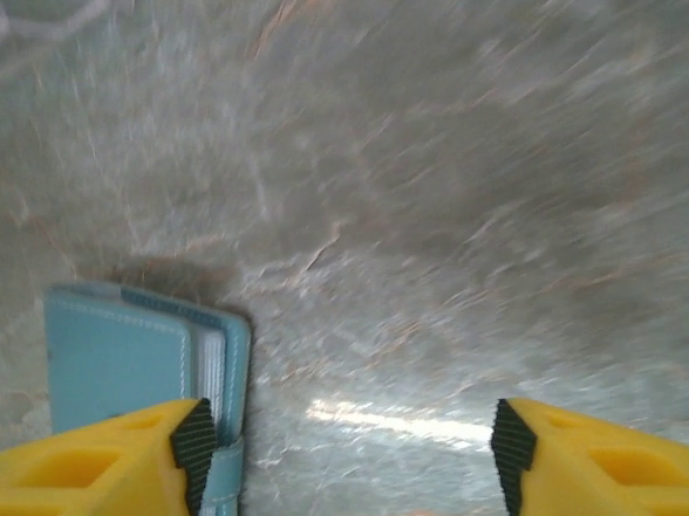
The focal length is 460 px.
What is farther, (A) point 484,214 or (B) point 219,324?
(B) point 219,324

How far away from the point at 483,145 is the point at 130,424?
0.335 ft

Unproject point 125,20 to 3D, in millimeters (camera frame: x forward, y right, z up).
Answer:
(156, -75, 82)

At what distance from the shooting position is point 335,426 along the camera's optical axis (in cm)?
15.2

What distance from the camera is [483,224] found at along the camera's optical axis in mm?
124

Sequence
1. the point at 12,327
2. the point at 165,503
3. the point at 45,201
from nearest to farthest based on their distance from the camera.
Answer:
the point at 165,503, the point at 45,201, the point at 12,327

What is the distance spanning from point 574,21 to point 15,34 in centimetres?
18.2

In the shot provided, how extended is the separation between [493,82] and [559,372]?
7.9 cm

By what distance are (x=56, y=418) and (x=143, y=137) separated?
11.1 centimetres

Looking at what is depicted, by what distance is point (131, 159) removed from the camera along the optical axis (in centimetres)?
16.5

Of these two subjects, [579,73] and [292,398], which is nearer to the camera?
[579,73]

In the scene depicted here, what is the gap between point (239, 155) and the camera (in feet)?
0.486

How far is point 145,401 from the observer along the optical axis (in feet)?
0.506

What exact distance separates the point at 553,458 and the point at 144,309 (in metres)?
0.131

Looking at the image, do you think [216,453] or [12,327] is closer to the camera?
[216,453]

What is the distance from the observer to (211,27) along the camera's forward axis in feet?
0.473

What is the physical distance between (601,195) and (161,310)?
0.137 metres

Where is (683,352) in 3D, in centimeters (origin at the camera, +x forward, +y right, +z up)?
(11.1, 8.3, -2.3)

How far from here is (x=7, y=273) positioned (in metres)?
0.202

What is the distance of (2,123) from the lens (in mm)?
187

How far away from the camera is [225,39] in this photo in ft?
0.469

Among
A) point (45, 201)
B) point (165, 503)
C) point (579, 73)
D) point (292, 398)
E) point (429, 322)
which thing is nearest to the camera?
point (165, 503)

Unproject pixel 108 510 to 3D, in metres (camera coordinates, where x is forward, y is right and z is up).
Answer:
(0.057, -0.029, -0.031)
